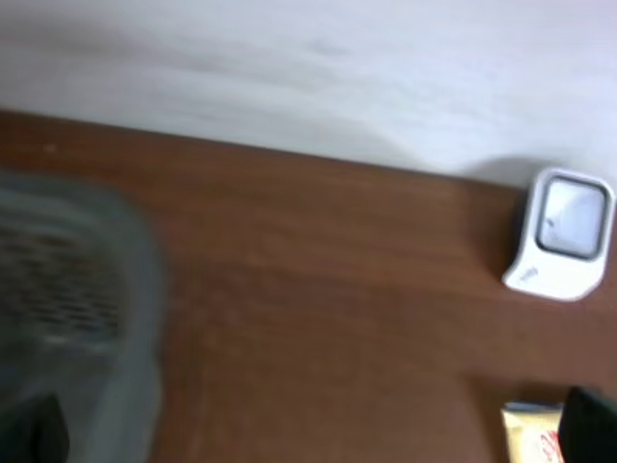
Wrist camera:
Distance of the point at 419,307 from the lens? I need it in centimetres. Answer in JSON.
Answer: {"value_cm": 56.2}
Any idea how far the point at 419,307 is from the point at 266,41? I need it in centimetres. Answer in JSON.
Answer: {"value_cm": 32.4}
Between the point at 345,141 and the point at 266,41, what's closest to the camera? Answer in JSON.
Answer: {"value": "point at 266,41"}
Kindly provide the distance between the point at 297,107 and the point at 217,325. I need it in centimetres. Answer in JSON.
Answer: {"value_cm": 25.4}
Tell me how far into the scene the point at 373,369 sits, measured from the camera. I need it in centimetres. Answer in JSON.
Answer: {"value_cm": 52.9}
Find the distance between the point at 297,107 and the camera. I need it in centimetres. Answer in JSON.
Answer: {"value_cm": 56.1}
How far back from the lens is the point at 217,325? I need it in centimetres. Answer in JSON.
Answer: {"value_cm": 53.5}
Quick one: depth of the point at 53,363? I need it in centimetres. Answer in JSON.
Answer: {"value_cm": 48.2}
